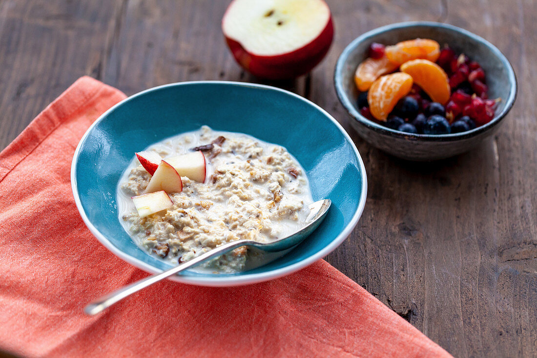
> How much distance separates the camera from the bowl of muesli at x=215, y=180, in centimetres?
50.9 centimetres
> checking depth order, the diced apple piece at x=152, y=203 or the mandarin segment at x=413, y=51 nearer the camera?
The diced apple piece
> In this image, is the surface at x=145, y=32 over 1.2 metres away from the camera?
No
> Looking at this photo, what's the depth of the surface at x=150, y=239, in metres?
0.463 metres
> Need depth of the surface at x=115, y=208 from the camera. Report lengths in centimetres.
48.8 centimetres
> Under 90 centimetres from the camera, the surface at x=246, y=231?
Yes
